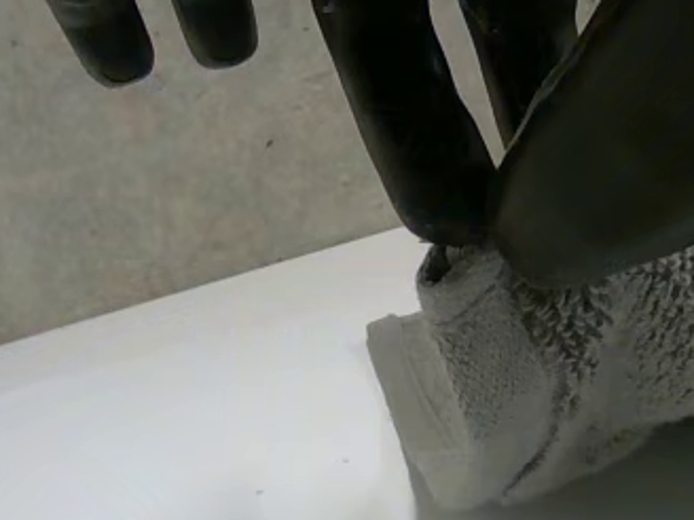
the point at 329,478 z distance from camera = 35 cm.
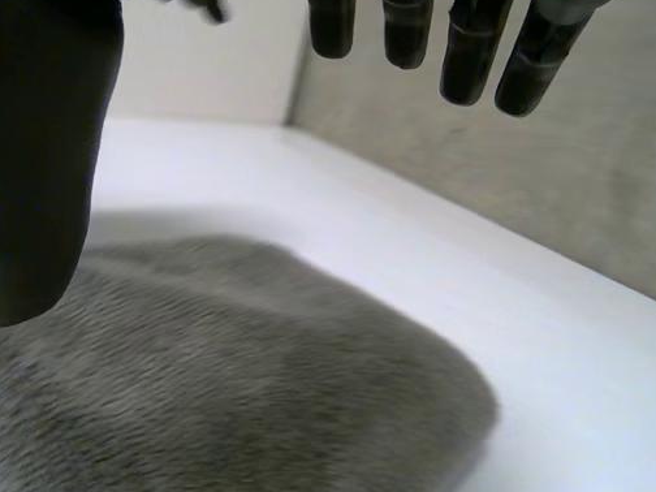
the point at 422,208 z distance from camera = 69 cm.
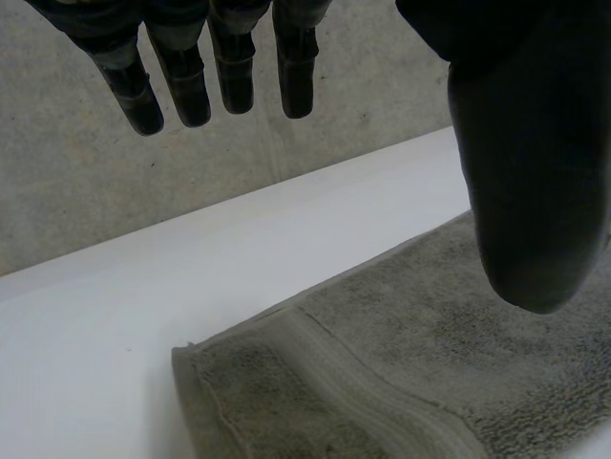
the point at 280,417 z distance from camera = 21 cm.
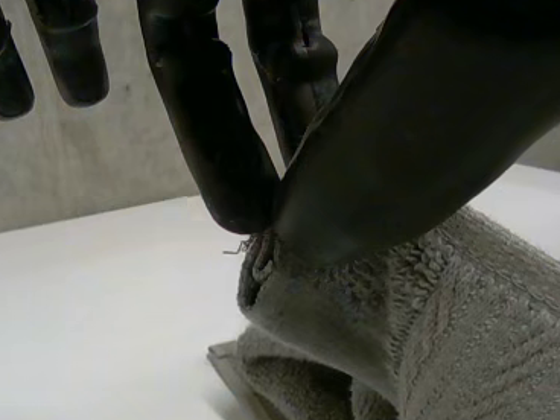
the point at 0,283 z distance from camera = 55 cm.
